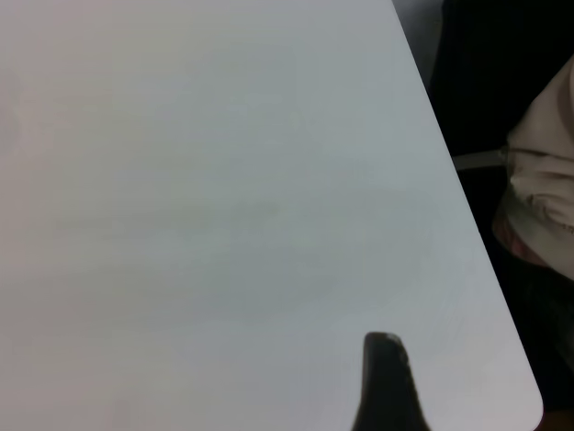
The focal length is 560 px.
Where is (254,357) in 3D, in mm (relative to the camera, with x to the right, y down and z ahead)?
(-26, 114, 449)

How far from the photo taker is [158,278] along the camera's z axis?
480mm

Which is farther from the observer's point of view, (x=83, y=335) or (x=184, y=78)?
(x=184, y=78)

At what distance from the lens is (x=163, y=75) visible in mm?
610

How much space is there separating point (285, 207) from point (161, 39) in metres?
0.263

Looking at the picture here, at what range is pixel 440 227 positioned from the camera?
52.9cm

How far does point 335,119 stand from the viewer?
0.593 metres

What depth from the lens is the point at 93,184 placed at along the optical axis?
527mm

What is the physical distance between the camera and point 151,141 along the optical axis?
55.9 cm

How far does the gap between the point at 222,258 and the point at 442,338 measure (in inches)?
7.83

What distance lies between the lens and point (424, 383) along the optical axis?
44.7 centimetres

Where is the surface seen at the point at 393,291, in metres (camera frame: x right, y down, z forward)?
(0.093, 0.067, 0.489)

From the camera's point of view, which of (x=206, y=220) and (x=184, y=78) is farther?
(x=184, y=78)

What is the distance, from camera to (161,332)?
17.88 inches

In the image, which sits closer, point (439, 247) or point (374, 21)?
point (439, 247)

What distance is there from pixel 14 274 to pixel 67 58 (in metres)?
0.262

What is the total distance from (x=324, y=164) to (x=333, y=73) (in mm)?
130

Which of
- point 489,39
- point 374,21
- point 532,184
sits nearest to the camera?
point 374,21

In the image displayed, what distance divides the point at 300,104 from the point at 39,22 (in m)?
0.315

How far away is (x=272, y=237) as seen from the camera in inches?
20.08

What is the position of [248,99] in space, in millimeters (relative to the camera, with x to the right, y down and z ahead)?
(-41, -124, 600)

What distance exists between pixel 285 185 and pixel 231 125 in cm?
9.2

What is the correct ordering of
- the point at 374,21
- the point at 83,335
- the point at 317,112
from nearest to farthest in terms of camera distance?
the point at 83,335 → the point at 317,112 → the point at 374,21
